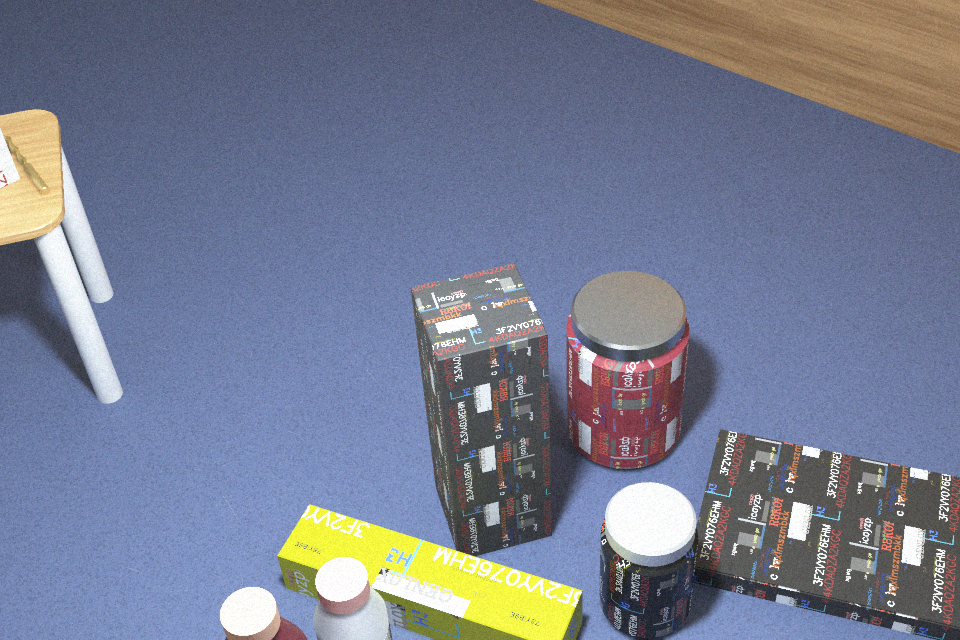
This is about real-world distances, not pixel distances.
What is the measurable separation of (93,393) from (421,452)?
277 mm

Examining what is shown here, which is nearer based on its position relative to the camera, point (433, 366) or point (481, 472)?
point (433, 366)

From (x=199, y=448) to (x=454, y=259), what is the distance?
283 mm

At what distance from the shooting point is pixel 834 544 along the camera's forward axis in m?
0.832

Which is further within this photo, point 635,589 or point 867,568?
point 867,568

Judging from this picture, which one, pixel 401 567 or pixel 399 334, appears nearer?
pixel 401 567

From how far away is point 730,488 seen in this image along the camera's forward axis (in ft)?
2.856

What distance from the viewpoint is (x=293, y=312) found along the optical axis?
1051 millimetres

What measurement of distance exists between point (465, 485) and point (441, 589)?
0.068 meters

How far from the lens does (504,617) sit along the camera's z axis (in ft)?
2.560

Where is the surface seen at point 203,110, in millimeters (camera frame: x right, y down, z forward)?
(-285, -216, 1276)

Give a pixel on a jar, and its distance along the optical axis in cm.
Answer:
[647, 559], 74.7 cm

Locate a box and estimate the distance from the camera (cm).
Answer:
(486, 407), 76.0 cm

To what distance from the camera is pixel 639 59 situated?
51.19 inches

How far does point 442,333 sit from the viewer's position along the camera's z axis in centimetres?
73.6

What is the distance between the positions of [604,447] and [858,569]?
7.53 inches

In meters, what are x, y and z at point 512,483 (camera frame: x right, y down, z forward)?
(0.021, 0.108, 0.818)

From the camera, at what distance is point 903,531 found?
0.837 meters

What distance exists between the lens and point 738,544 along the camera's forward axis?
83.7 cm
